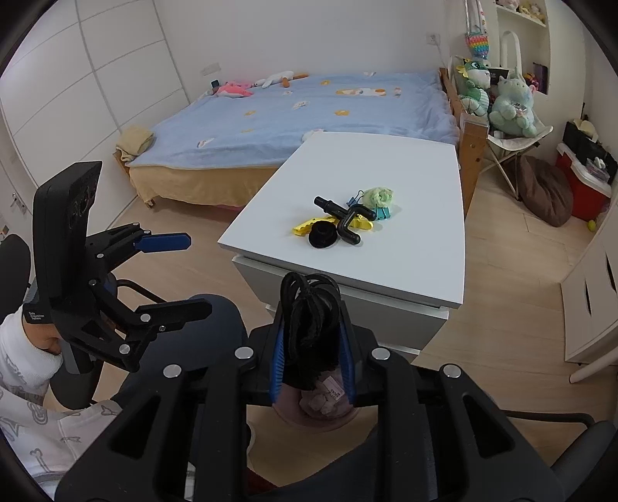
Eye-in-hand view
Is the surface at (445, 278) less than 50 cm out from the lens?
Answer: yes
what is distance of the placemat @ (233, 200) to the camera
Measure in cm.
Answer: This photo doesn't show any placemat.
I want to know how far the surface at (374, 273) is from the surface at (470, 82). Measure in cm.
Answer: 118.6 cm
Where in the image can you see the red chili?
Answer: I don't see the red chili anywhere in the frame.
